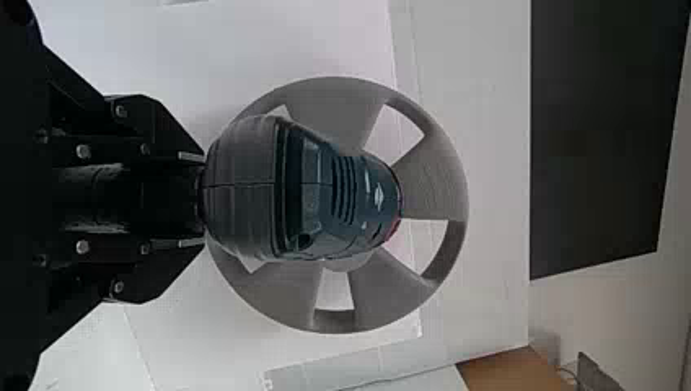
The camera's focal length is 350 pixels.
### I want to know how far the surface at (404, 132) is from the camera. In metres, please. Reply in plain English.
It's 1.034 m away.

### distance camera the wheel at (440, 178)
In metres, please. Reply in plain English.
About 0.356 m.

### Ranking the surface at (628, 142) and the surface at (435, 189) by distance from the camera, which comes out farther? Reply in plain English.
The surface at (628, 142) is further away.

